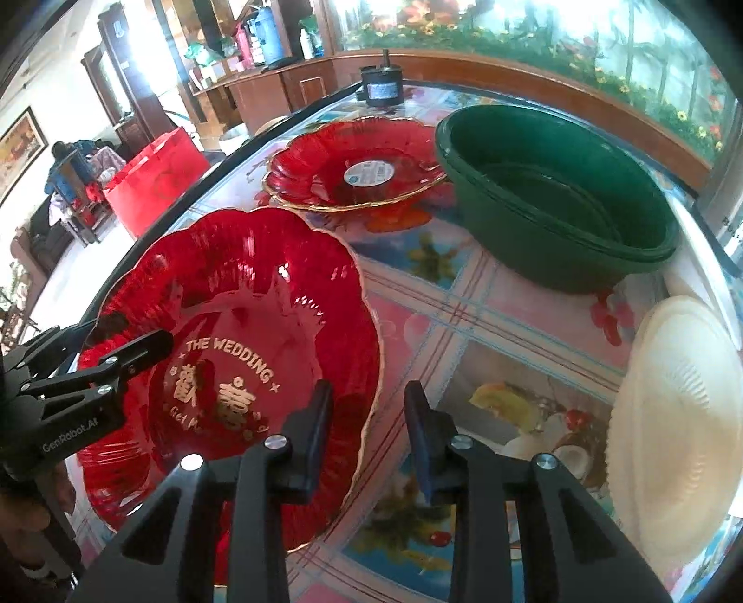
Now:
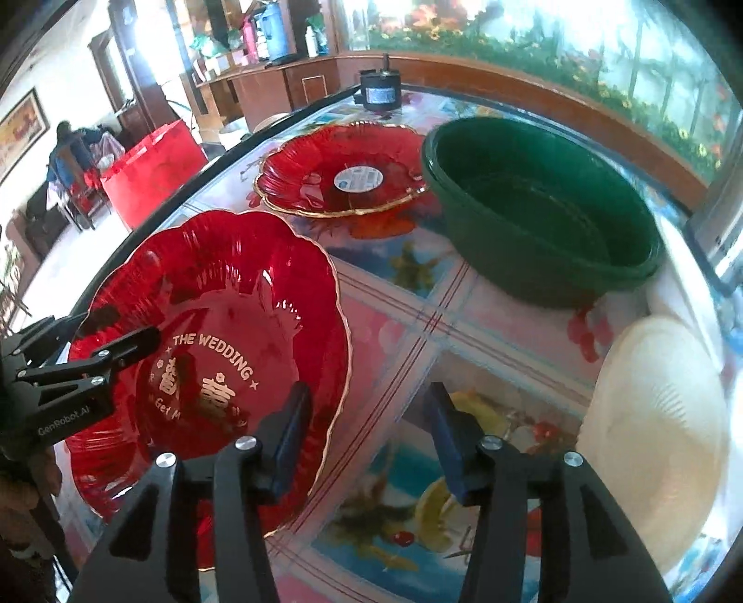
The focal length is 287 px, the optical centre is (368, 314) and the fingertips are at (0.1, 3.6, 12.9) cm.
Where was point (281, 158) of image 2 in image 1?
[288, 156]
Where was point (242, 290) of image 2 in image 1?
[256, 289]
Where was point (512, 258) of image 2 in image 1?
[533, 244]
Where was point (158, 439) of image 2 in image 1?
[175, 450]
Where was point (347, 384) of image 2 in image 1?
[380, 379]
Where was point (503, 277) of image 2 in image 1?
[523, 264]
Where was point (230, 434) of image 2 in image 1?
[251, 440]
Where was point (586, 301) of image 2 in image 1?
[606, 286]
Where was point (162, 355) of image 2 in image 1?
[175, 361]
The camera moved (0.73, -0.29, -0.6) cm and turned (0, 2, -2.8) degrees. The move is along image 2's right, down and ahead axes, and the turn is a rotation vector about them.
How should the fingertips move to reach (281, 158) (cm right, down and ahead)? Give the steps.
Same point in image 1: (288, 156)
Lens distortion: too large to triangulate
Depth ≈ 23.7 cm
Right of the camera ≈ -8.4 cm
Down from the camera ≈ -15.0 cm
From the fingertips = (right, down, depth) − fingertips = (-8.4, -15.0, 23.7) − (0.1, 3.6, 12.9) = (-8.5, -18.6, 10.8) cm
If I closed now, would that point be between the fingertips? no
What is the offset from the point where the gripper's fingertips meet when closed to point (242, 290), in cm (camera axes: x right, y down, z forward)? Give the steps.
Same point in image 1: (256, 289)
Lens distortion: small
Corrected for the turn = (256, 289) rotated by (0, -2, 2.8) degrees = (246, 283)
Disparity in y = 283 − 290 = -7 px, too small to triangulate
Depth ≈ 18.3 cm
Right of the camera ≈ -8.7 cm
Down from the camera ≈ -1.7 cm
From the fingertips = (right, down, depth) − fingertips = (-8.7, -1.7, 18.3) − (0.1, 3.6, 12.9) = (-8.8, -5.3, 5.4) cm
If I closed now, would that point be between the fingertips? no
